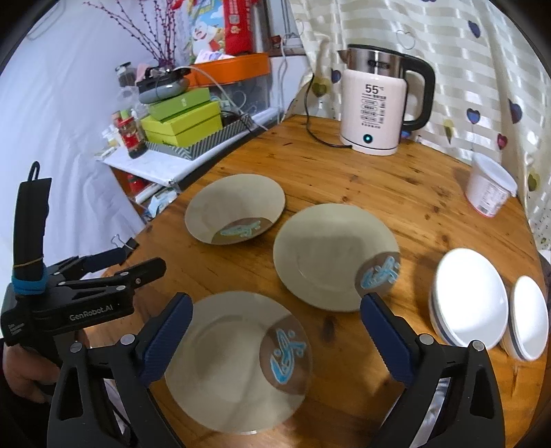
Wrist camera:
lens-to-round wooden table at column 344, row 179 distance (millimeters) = 347
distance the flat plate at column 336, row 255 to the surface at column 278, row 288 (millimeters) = 78
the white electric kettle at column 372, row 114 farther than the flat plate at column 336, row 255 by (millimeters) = 95
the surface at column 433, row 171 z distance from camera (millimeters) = 356
